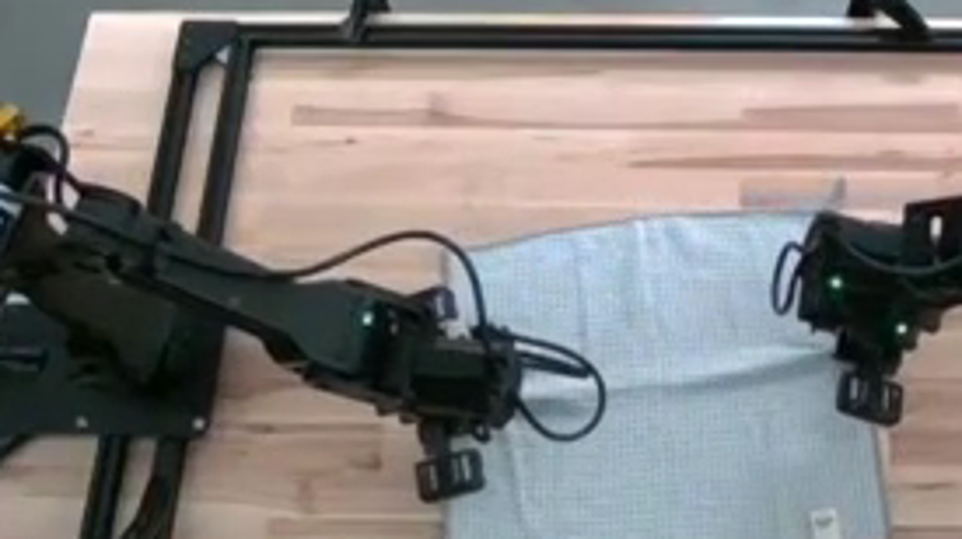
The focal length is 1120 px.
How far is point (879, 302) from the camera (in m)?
0.931
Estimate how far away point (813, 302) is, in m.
0.950
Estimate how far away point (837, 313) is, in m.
0.941
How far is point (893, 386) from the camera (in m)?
0.949
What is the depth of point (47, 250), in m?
0.757
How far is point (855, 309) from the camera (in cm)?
94.3
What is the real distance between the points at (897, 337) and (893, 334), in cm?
0.7
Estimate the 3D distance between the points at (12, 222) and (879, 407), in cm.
66.2
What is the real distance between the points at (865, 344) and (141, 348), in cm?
60.4
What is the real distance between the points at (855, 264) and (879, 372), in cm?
13.2
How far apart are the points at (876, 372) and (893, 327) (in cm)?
4.4
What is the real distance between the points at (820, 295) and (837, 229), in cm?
10.9
